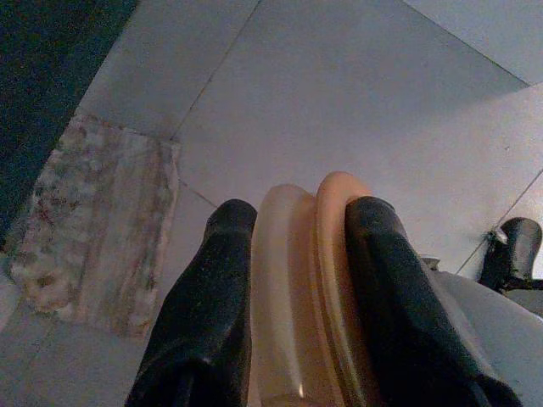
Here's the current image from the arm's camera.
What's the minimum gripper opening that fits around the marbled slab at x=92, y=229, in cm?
My estimate is 29.0 centimeters.

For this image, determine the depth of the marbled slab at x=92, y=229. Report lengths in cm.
Somewhere near 69.2 centimeters.

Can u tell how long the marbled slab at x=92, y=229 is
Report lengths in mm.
Best guess, 412 millimeters.

